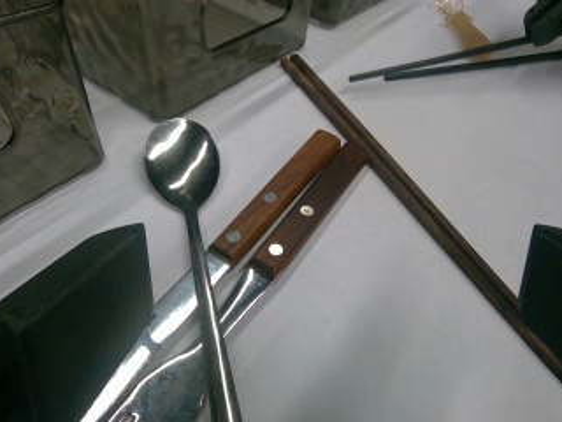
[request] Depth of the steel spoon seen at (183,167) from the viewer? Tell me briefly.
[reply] About 0.186m.
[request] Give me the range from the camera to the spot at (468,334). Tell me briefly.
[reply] About 0.152m.
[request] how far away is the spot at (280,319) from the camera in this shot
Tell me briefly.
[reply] 0.150m.
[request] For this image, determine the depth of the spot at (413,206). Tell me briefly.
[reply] I'd estimate 0.193m.
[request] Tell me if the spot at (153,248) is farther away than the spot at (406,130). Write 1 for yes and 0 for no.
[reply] 0
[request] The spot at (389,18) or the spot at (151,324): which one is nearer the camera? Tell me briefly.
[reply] The spot at (151,324), it seems.
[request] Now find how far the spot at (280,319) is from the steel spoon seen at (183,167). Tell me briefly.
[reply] About 0.087m.
